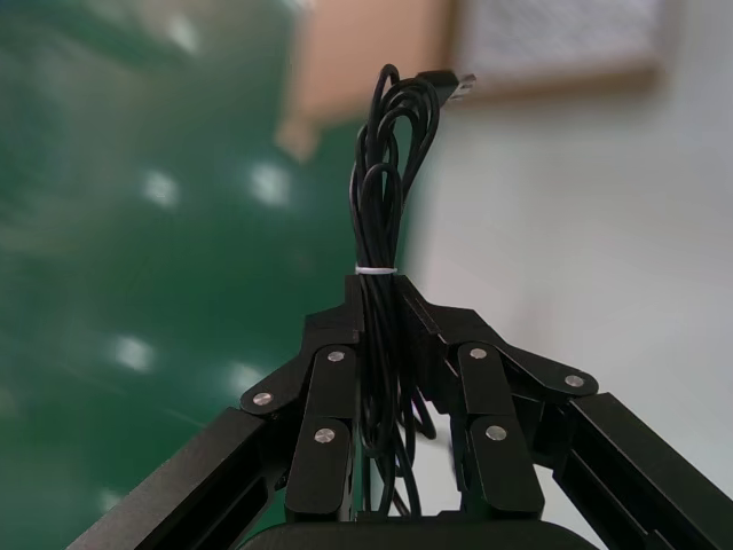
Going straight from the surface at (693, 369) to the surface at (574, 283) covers 10.8 cm.
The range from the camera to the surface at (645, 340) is 39.4 cm.
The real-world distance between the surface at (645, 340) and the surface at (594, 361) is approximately 4.2 cm.
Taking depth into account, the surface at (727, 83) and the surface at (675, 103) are 3.5 cm apart.
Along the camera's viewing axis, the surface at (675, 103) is 41.0 cm out.
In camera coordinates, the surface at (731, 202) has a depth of 37.3 cm.
